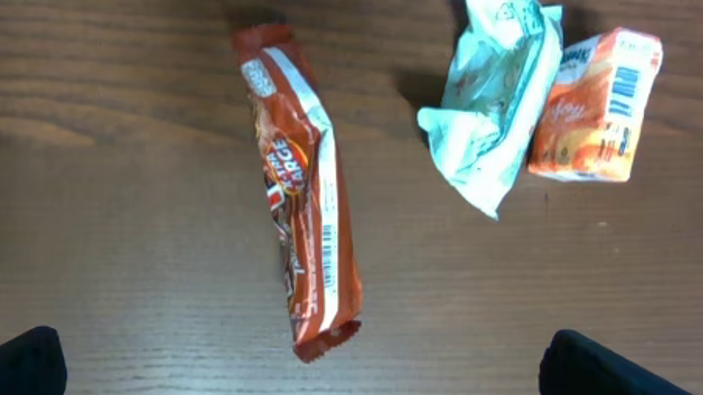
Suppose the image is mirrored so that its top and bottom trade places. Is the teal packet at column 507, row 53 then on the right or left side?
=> right
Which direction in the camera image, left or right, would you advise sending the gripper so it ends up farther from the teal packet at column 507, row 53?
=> left
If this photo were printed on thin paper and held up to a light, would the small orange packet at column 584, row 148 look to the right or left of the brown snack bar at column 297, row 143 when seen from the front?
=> right
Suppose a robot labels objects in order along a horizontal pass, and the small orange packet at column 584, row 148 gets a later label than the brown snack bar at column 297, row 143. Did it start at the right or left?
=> left
